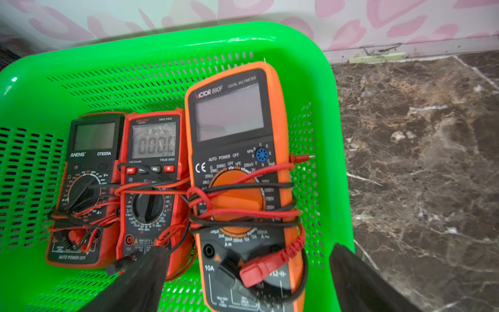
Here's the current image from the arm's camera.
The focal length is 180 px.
(1) Looking at this image, which object is closer to the gripper's fingertips: the orange multimeter at (236, 120) or the bright green basket at (137, 75)?
Solution: The orange multimeter
(2) Relative to the photo, should the red multimeter at (82, 243) be pushed down or up so it arrives at the bright green basket at (137, 75)?
Solution: Up
(3) Is moving the gripper left a move toward the red multimeter at (82, 243)?
Solution: Yes
(4) Does sliding the orange multimeter at (236, 120) across to the red multimeter at (82, 243) bring it closer to the camera or take it farther from the camera?
Solution: Farther
